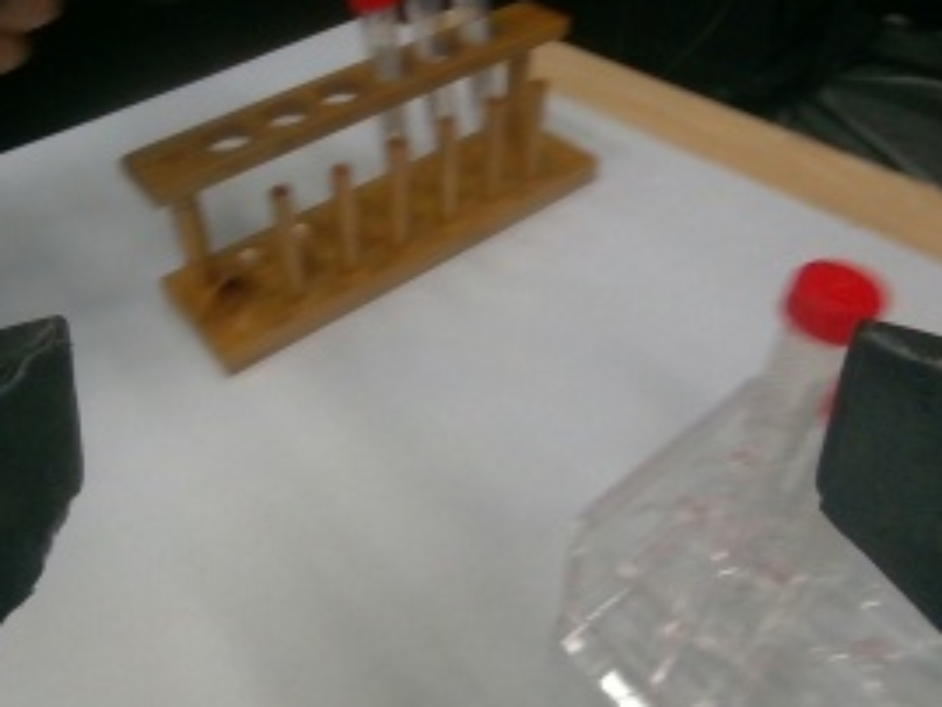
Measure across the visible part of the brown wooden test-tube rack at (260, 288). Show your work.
Actual span ≈ 19.1 cm
Edge pixels: (187, 259), (542, 118)
Span in pixels = √((542 − 187)² + (259 − 118)²) = 382 px
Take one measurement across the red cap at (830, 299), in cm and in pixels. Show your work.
Actual span ≈ 2.0 cm
Edge pixels: (802, 328), (859, 271)
Span in pixels = √((859 − 802)² + (328 − 271)²) = 81 px
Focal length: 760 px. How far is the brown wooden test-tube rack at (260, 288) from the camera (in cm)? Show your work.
Depth = focal length × actual span ÷ span in pixels = 760 × 19.1 ÷ 382 = 38.0 cm
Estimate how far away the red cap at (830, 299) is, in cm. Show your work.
Depth = focal length × actual span ÷ span in pixels = 760 × 2.0 ÷ 81 = 18.8 cm
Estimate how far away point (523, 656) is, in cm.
24.4
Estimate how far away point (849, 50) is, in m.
1.586
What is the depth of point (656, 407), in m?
0.314
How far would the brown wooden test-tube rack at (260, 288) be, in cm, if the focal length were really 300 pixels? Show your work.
Depth = focal length × actual span ÷ span in pixels = 300 × 19.1 ÷ 382 = 15.0 cm
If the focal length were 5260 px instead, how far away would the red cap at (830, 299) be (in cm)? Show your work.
Depth = focal length × actual span ÷ span in pixels = 5260 × 2.0 ÷ 81 = 129.9 cm
